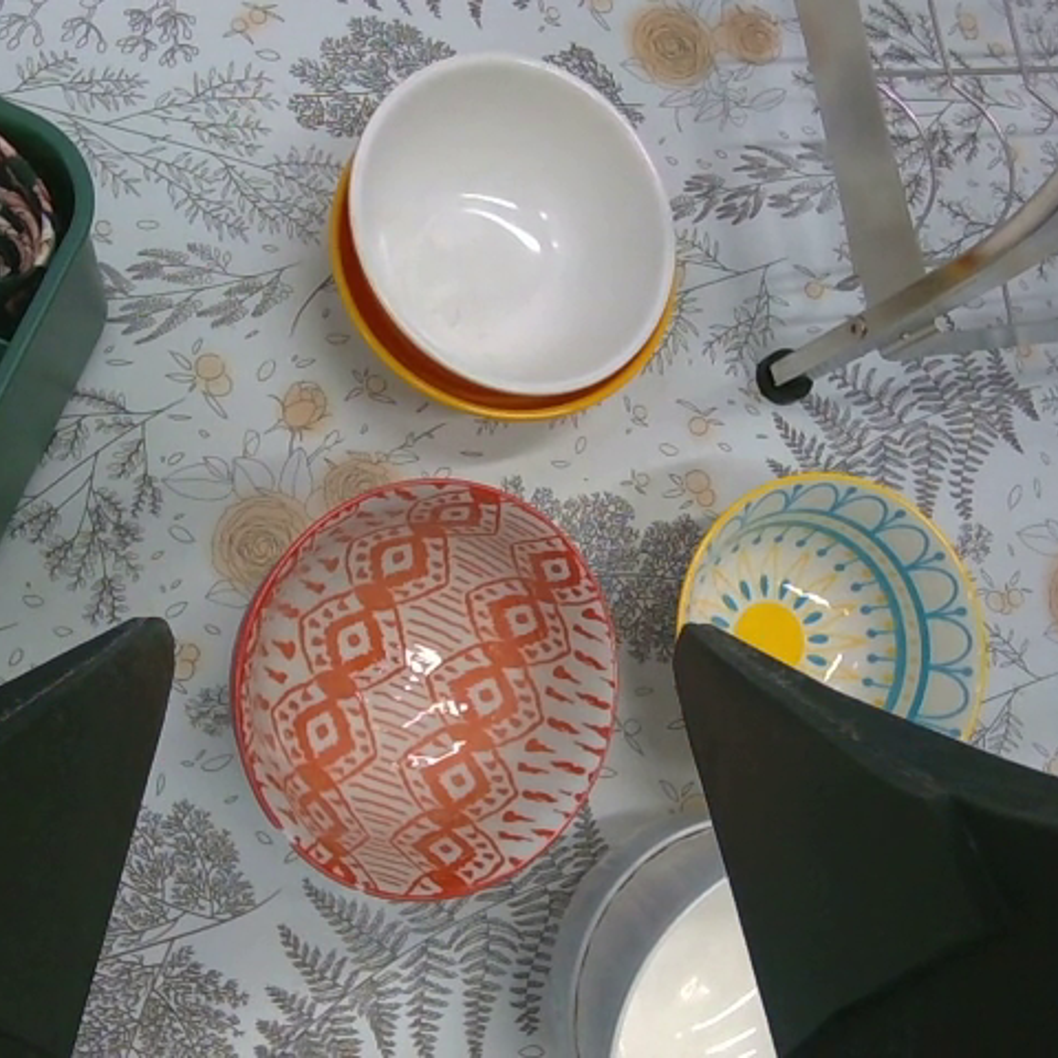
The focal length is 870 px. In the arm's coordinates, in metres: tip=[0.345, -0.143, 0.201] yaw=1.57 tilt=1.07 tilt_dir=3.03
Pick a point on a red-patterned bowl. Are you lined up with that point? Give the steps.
Red-patterned bowl: pixel (426, 677)
Where the gripper would land if lowered straight down: (342, 665)
Offset right in the image ≈ 0.029 m
Offset up in the image ≈ -0.004 m
Image right, in the arm's axes = (cos(yaw), sin(yaw)) = (cos(1.57), sin(1.57)) = (0.001, 1.000)
Image up, in the arm's axes = (-sin(yaw), cos(yaw)) = (-1.000, 0.001)
Move = offset right * image right + offset up * image up = 0.029 * (0.001, 1.000) + (-0.004) * (-1.000, 0.001) = (0.004, 0.029) m
New position = tip + move = (0.345, -0.143) + (0.004, 0.029) = (0.349, -0.114) m
Distance to move = sqrt(0.004^2 + 0.029^2) = 0.029 m
Lined up (within 0.02 m)? 0.029 >= 0.02, so no
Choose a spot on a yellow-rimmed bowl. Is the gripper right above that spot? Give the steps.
Yellow-rimmed bowl: pixel (823, 567)
Where the gripper would land if lowered straight down: (342, 665)
Offset right in the image ≈ 0.194 m
Offset up in the image ≈ 0.041 m
Image right, in the arm's axes = (cos(yaw), sin(yaw)) = (cos(1.57), sin(1.57)) = (0.001, 1.000)
Image up, in the arm's axes = (-sin(yaw), cos(yaw)) = (-1.000, 0.001)
Move = offset right * image right + offset up * image up = 0.194 * (0.001, 1.000) + 0.041 * (-1.000, 0.001) = (-0.041, 0.194) m
New position = tip + move = (0.345, -0.143) + (-0.041, 0.194) = (0.304, 0.051) m
Distance to move = sqrt((-0.041)^2 + 0.194^2) = 0.198 m
Lined up (within 0.02 m)? 0.198 >= 0.02, so no
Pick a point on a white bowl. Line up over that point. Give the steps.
White bowl: pixel (508, 203)
Where the gripper would land if lowered straight down: (342, 665)
Offset right in the image ≈ 0.059 m
Offset up in the image ≈ 0.173 m
Image right, in the arm's axes = (cos(yaw), sin(yaw)) = (cos(1.57), sin(1.57)) = (0.001, 1.000)
Image up, in the arm's axes = (-sin(yaw), cos(yaw)) = (-1.000, 0.001)
Move = offset right * image right + offset up * image up = 0.059 * (0.001, 1.000) + 0.173 * (-1.000, 0.001) = (-0.173, 0.059) m
New position = tip + move = (0.345, -0.143) + (-0.173, 0.059) = (0.172, -0.084) m
Distance to move = sqrt((-0.173)^2 + 0.059^2) = 0.183 m
Lined up to begin with (within 0.02 m)? 0.183 >= 0.02, so no
